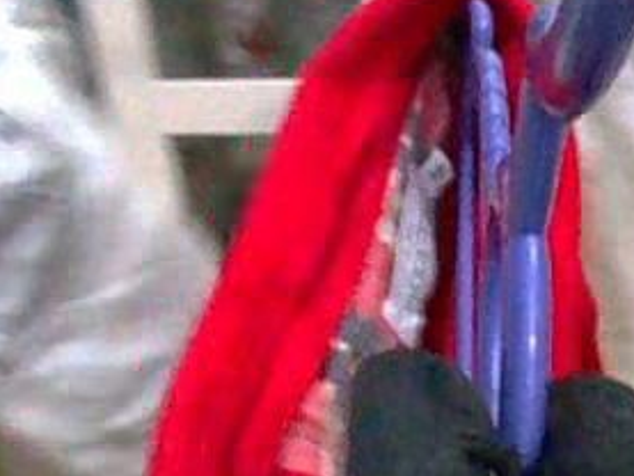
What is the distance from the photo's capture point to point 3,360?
415mm

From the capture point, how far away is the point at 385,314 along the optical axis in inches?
6.02

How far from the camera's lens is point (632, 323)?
47.1 centimetres

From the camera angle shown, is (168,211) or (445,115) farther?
(168,211)

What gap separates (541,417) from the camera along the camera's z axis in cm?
8.2

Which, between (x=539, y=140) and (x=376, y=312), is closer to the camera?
(x=539, y=140)

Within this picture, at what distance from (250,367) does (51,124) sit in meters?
0.23

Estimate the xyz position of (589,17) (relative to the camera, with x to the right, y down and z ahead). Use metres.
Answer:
(0.021, -0.017, 0.070)

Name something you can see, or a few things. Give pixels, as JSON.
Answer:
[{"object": "purple hanger", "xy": [584, 40]}]

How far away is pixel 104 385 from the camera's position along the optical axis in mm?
412

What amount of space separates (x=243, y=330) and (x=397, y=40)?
0.07 m

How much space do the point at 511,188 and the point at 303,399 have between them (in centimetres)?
6.6

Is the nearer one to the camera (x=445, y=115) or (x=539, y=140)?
(x=539, y=140)

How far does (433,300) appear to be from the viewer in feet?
0.51

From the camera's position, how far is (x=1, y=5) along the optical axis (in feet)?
1.14

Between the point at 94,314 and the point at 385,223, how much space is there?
25.5 centimetres

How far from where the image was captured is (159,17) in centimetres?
101.1

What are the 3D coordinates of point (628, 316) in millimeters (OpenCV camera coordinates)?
(164, 41, 472)
